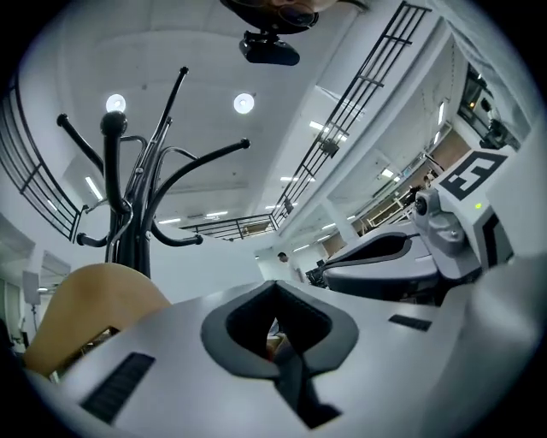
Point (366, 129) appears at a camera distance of 2.2 metres.
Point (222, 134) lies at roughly 3.8 metres from the camera.
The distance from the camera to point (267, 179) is 6.1 metres.
